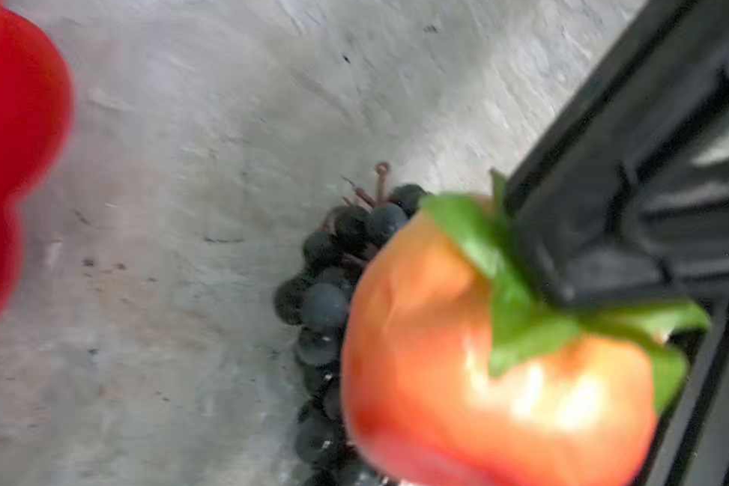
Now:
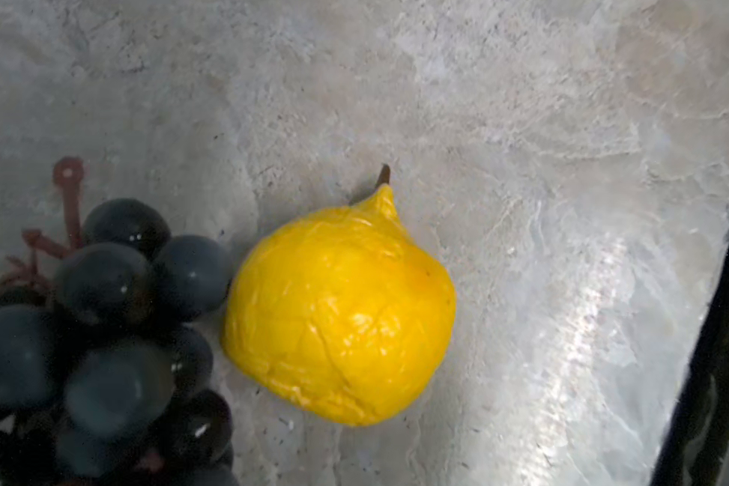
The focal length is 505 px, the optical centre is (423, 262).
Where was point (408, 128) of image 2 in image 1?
hidden
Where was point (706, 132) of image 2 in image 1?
hidden
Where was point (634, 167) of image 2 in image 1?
hidden
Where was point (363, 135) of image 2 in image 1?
hidden
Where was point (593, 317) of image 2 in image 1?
hidden
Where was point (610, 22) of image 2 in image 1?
hidden
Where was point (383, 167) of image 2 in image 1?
hidden
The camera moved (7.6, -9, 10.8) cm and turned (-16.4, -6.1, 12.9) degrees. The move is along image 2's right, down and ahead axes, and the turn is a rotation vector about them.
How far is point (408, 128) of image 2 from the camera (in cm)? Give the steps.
In image 1: hidden, so can't triangulate
Depth ≈ 15.8 cm
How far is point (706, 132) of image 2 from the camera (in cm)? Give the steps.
In image 1: hidden, so can't triangulate
Depth ≈ 16.5 cm
